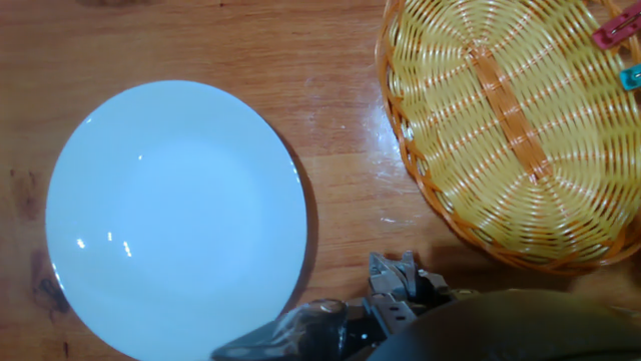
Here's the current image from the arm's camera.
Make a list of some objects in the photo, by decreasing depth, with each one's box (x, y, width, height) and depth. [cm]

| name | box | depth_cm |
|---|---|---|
| white plate | [46, 81, 260, 280] | 35.8 |
| yellow wicker basket | [377, 0, 264, 274] | 30.1 |
| red clothespin | [593, 1, 48, 48] | 26.0 |

